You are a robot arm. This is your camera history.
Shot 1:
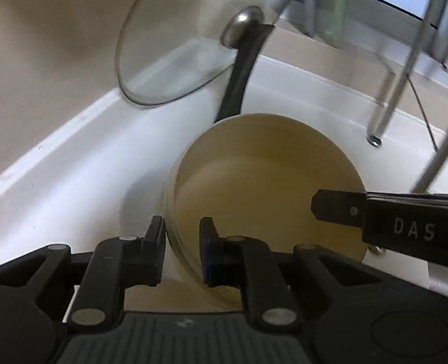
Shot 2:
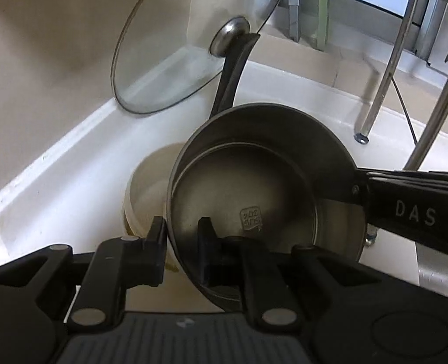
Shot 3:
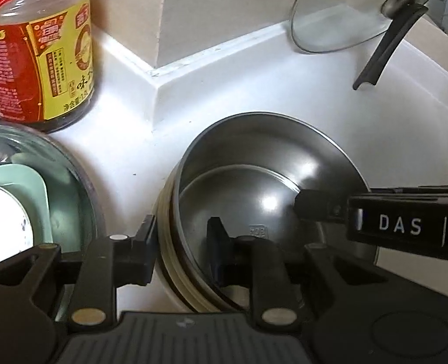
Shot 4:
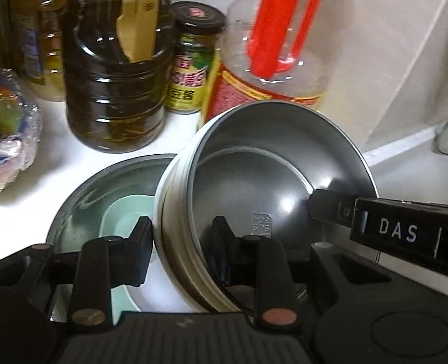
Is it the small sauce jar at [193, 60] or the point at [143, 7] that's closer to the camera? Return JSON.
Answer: {"answer": "point at [143, 7]"}
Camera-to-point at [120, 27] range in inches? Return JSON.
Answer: {"answer_in": 9.2}
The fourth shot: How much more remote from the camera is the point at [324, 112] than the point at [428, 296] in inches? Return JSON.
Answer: {"answer_in": 11.6}
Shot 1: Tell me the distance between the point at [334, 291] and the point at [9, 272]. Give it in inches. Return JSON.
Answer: {"answer_in": 3.3}
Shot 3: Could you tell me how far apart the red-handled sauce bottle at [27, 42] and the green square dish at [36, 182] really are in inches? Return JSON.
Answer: {"answer_in": 4.3}
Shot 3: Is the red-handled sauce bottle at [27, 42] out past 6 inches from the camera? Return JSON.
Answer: {"answer": true}
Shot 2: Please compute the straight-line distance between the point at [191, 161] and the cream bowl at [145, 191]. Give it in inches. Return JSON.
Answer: {"answer_in": 4.1}
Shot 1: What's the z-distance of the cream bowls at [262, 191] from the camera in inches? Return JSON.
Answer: {"answer_in": 8.3}
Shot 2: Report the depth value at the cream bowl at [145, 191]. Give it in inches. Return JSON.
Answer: {"answer_in": 10.9}
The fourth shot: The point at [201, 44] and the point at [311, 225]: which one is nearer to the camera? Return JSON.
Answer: {"answer": "point at [311, 225]"}
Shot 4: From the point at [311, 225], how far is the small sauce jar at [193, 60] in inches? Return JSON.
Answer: {"answer_in": 8.8}
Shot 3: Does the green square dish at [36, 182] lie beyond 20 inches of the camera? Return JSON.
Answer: {"answer": false}
